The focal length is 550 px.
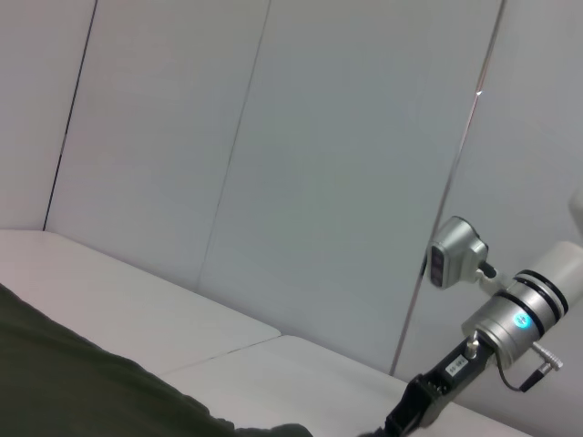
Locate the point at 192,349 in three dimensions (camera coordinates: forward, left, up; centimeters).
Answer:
(70.2, 11.7, -16.1)

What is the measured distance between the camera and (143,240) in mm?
1011

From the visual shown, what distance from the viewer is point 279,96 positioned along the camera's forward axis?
0.89 metres

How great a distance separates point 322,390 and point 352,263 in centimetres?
22.0

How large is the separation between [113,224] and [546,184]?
2.400 ft

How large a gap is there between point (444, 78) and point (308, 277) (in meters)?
0.36

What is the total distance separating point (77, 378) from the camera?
1.800 feet

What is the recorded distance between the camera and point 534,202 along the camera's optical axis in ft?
2.42

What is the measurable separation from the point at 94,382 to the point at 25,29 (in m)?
0.65

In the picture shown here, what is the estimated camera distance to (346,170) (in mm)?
847

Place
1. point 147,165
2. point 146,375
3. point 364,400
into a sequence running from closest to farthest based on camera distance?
1. point 146,375
2. point 364,400
3. point 147,165

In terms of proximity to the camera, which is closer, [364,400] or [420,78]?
[364,400]

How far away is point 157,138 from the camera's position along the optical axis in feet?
3.26

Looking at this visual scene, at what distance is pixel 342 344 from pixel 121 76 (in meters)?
0.62

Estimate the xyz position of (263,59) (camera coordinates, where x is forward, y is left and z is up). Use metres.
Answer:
(0.905, 0.035, 0.264)

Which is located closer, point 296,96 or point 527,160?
point 527,160

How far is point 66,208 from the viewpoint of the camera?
1.09 m

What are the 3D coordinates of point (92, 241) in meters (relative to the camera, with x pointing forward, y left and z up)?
(1.061, 0.367, -0.038)

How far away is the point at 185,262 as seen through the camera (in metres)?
0.97

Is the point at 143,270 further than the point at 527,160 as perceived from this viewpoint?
Yes

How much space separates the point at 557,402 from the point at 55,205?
92.4 centimetres

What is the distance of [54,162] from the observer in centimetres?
105.7

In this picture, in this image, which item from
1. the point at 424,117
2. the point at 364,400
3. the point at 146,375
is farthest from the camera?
the point at 424,117
